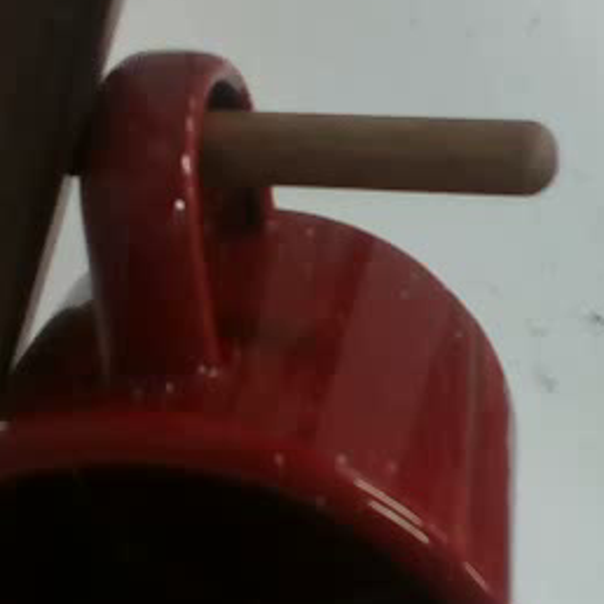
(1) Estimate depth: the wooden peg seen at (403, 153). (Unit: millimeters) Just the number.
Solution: 169
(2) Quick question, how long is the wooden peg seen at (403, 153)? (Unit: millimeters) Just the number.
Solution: 43
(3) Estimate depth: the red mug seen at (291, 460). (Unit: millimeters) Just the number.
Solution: 158
